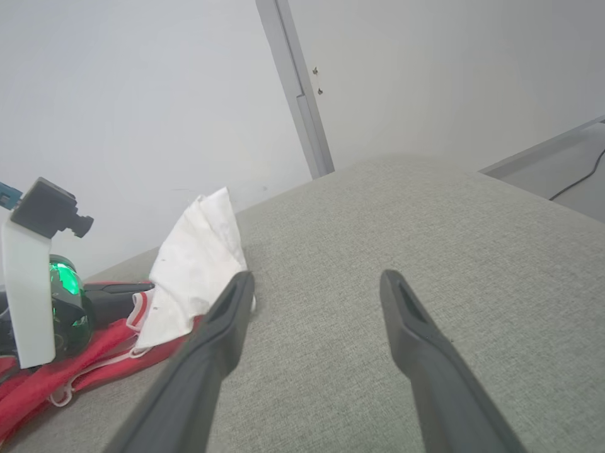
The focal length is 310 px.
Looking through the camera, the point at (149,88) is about 529 millimeters away.
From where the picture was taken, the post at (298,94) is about 655 millimeters away.
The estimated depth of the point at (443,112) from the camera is 789 millimeters.
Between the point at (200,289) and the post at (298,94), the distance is 530 millimeters.
